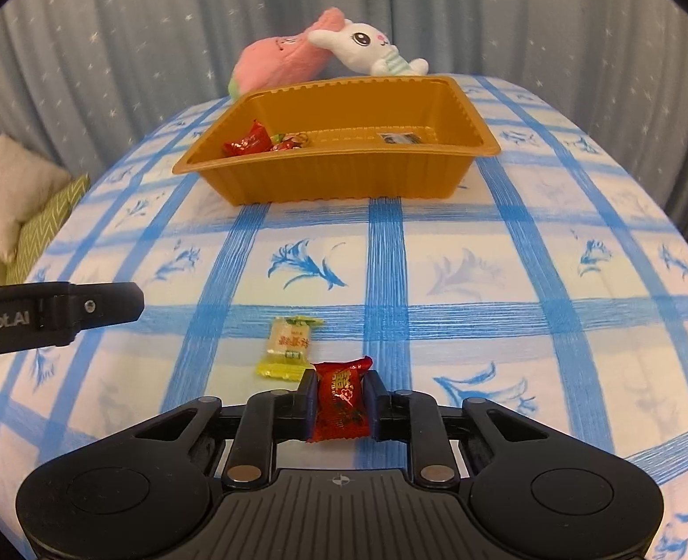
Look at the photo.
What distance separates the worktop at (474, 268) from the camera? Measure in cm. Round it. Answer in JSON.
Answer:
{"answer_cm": 22}
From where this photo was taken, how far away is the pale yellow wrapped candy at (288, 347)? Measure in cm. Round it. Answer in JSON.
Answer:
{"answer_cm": 18}
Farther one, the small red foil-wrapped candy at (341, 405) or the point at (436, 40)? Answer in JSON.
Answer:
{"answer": "point at (436, 40)"}
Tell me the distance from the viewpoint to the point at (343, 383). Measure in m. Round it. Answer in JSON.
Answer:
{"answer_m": 0.13}
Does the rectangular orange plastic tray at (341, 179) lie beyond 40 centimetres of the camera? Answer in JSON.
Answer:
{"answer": false}
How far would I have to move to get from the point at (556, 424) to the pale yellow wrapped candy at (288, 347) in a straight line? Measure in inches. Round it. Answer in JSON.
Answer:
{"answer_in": 6}
